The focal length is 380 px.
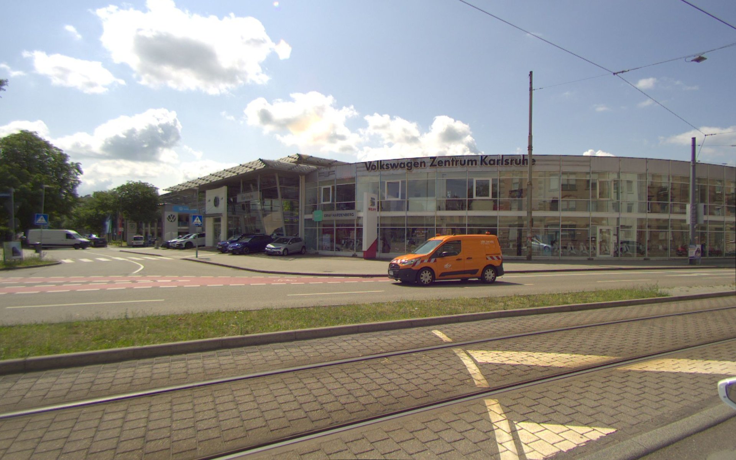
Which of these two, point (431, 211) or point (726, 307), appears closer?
point (726, 307)

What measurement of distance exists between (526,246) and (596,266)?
497cm

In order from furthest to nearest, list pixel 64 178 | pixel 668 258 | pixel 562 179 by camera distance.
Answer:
pixel 64 178, pixel 562 179, pixel 668 258

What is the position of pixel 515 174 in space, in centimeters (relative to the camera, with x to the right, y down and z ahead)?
(1024, -399, 2681)

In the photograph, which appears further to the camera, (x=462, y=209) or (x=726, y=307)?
(x=462, y=209)

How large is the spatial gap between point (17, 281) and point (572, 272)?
2177cm

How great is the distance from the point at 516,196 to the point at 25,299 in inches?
1127

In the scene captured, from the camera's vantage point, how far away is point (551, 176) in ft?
89.2

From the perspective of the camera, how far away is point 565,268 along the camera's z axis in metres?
20.2

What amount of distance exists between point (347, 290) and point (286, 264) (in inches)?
421

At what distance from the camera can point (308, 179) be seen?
34003 mm

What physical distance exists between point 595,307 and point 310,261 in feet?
56.1

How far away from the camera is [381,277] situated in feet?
50.2

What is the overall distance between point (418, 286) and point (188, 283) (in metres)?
7.48

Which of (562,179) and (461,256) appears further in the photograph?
(562,179)

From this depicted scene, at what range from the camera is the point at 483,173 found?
2837cm

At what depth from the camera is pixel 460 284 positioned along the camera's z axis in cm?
1286

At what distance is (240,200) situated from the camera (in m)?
39.6

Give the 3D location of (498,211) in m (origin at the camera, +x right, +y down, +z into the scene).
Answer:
(9.06, -1.46, 26.88)

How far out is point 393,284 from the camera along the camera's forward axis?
12669 millimetres

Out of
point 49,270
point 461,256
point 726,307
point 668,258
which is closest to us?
point 726,307

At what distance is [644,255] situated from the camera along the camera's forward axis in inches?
1085

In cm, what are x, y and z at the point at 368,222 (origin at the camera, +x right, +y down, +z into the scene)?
(-13, -72, 2759)
